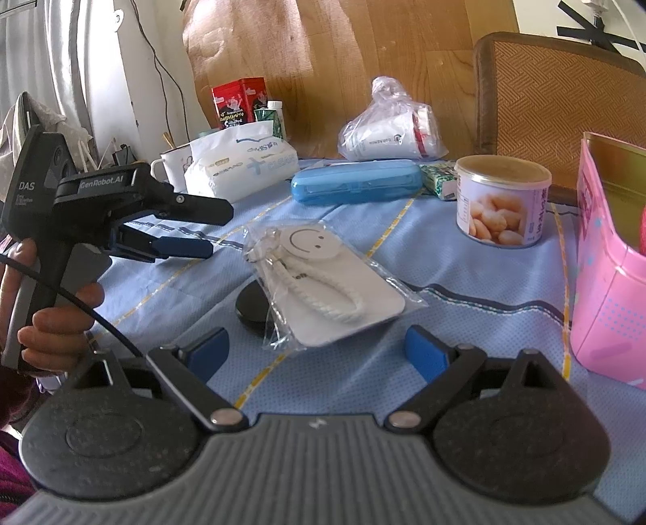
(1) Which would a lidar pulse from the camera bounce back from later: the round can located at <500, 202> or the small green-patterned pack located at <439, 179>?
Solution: The small green-patterned pack
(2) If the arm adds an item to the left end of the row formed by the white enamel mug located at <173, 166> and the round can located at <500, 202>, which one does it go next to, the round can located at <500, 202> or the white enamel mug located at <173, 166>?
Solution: The white enamel mug
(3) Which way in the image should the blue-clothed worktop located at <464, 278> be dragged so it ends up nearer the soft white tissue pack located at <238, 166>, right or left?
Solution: Left
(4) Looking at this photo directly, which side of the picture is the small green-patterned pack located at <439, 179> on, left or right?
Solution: Right
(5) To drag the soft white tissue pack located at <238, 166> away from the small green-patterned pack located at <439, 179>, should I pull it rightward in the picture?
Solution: No
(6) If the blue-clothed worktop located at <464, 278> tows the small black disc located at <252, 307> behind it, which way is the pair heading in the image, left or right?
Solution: Right
